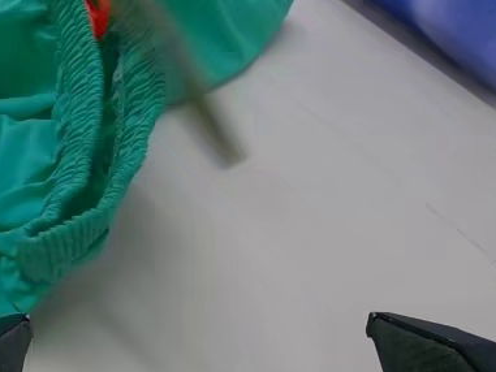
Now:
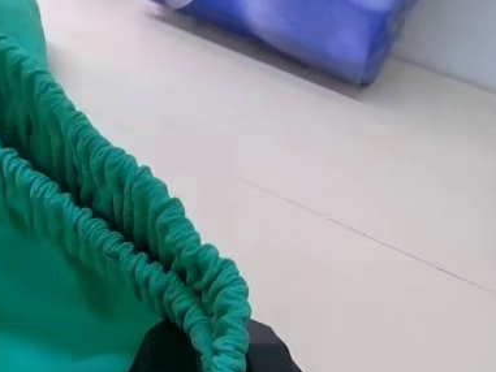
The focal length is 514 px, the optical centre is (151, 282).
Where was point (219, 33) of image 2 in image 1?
[382, 17]
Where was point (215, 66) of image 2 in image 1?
[366, 46]
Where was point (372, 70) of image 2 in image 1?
out of view
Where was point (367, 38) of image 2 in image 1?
out of view
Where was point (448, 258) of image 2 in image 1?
out of view
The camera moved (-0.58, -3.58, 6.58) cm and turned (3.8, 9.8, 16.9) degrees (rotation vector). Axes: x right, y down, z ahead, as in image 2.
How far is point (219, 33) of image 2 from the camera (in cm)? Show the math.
Match in image 1: (382, 17)
Lens distortion: too large to triangulate
Estimated depth ≈ 48.6 cm
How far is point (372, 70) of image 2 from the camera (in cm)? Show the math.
Match in image 1: out of view, so can't triangulate
Estimated depth ≈ 43.3 cm
